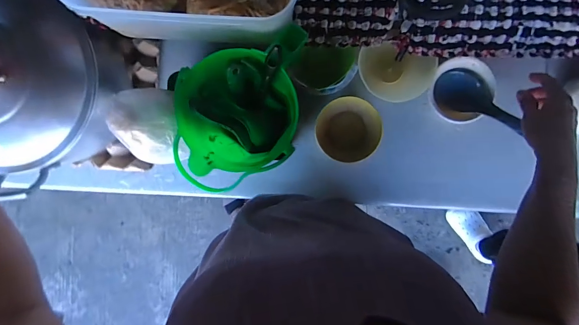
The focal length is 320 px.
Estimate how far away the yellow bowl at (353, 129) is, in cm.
59.3
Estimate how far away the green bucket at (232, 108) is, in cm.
47.6
